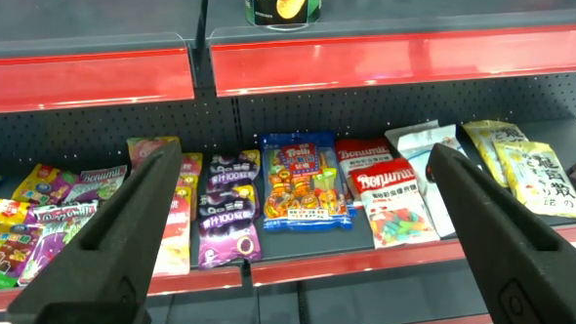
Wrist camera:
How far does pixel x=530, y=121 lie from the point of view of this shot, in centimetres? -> Its depth is about 84.1cm.
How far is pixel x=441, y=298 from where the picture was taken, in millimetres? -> Around 752mm.
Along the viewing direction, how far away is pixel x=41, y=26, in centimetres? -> I'd estimate 27.8cm.
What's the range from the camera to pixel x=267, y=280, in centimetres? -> Somewhere near 59.6cm.
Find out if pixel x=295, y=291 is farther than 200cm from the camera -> no
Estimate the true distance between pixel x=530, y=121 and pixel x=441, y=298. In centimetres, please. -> Looks like 51.5cm.
